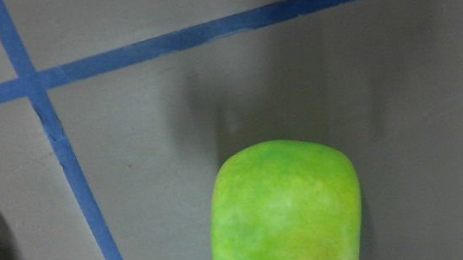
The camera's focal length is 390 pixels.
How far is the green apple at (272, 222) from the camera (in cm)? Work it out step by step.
Real span ≈ 6.6 cm
Edges: (211, 219), (359, 227)
Apparent span = sqrt((359 - 211)^2 + (227 - 219)^2) = 148 px
Depth = focal length * real span / apparent span = 390 * 6.6 / 148 = 17.4 cm
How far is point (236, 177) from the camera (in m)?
0.18
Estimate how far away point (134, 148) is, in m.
0.22
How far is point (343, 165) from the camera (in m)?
0.18
